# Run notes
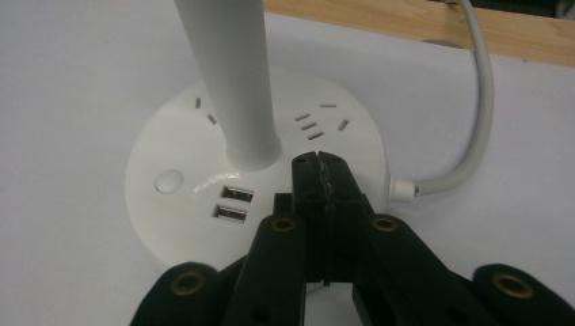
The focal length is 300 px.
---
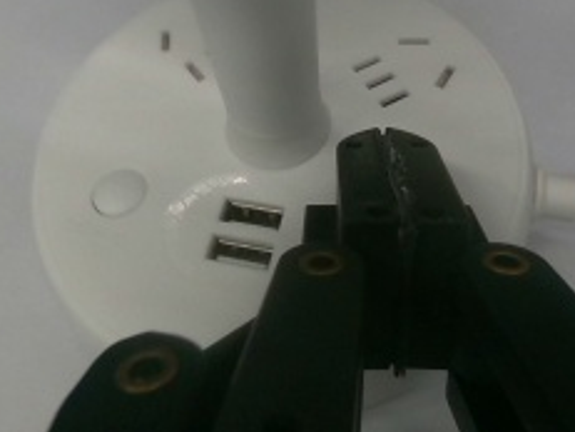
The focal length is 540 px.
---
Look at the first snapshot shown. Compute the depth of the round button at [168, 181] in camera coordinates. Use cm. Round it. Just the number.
12
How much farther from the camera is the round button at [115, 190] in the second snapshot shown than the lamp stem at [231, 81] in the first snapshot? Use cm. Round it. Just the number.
3
